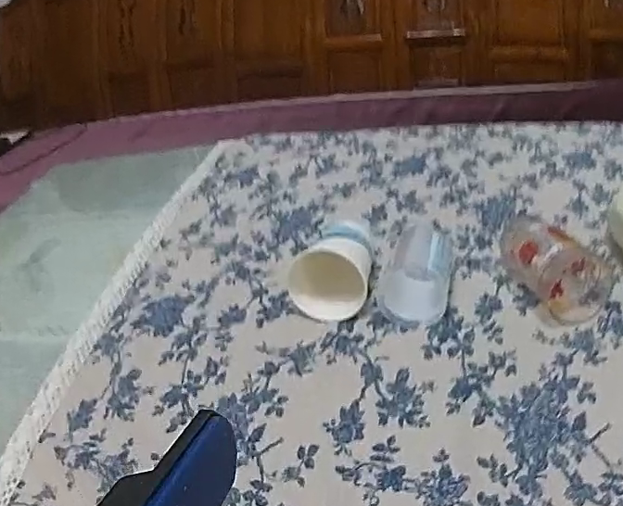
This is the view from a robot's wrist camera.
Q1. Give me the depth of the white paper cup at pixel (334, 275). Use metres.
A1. About 0.492 metres.

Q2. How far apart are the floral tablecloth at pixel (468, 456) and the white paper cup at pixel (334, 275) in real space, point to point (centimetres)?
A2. Roughly 19.9 centimetres.

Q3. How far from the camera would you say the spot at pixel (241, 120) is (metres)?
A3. About 1.419 metres from the camera.

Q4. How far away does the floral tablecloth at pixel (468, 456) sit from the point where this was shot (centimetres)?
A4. Looks like 35.1 centimetres.

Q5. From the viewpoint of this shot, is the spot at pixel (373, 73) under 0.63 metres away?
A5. no

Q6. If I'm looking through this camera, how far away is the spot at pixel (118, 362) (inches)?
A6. 19.7 inches.

